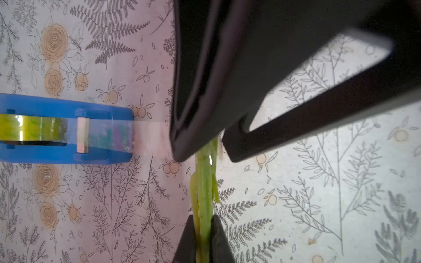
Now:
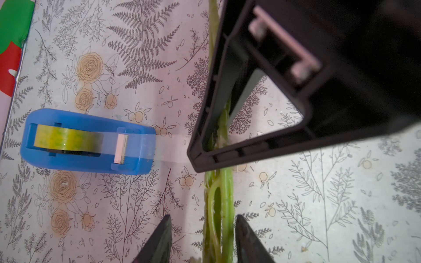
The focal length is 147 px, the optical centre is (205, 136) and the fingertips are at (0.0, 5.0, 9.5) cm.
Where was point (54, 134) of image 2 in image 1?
[1, 123]
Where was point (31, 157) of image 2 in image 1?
out of view
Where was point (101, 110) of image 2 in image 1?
[73, 93]
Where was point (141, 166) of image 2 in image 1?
[117, 154]
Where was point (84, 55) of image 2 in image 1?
[46, 29]
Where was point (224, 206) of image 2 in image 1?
[202, 205]
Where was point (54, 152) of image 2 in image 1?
[11, 143]
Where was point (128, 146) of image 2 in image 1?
[91, 131]
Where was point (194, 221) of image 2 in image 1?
[182, 212]
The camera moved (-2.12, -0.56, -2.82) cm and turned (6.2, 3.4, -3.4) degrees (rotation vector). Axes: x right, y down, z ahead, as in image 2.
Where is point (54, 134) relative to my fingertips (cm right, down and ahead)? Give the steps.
Match in image 1: (1, 123)
Lens distortion: small
Without the rotation = (1, 123) rotated by (-6.2, -3.4, 3.4) degrees = (-24, 125)
Disparity in x = -24 - 54 = -78 px
Pixels from centre = -24 - 205 = -229 px
Depth = (focal length * move right - pixels from centre * move ahead) / disparity = (147 * (-2.12) - (-229) * (-2.82)) / (-78) = (-311.64 - 645.78) / (-78) = -957.42 / (-78) = 12.3 cm
Right of the camera = (x - centre x) * depth / focal length = (54 - 205) * 12.3 / 147 = -12.6 cm
Down from the camera = (y - centre y) * depth / focal length = (134 - 136) * 12.3 / 147 = -0.2 cm
From the fingertips = (right, down, depth) - fingertips = (-12.6, -0.2, 12.3) - (0.0, 5.0, 9.5) = (-12.6, -5.2, 2.8) cm
Between the fingers? no
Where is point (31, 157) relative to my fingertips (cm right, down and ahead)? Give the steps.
Match in image 1: out of view, so can't triangulate
Depth by eye ≈ 13.8 cm
Right of the camera ≈ -16.4 cm
Down from the camera ≈ 1.8 cm
From the fingertips = (right, down, depth) - fingertips = (-16.4, 1.8, 13.8) - (0.0, 5.0, 9.5) = (-16.4, -3.2, 4.3) cm
Between the fingers? no
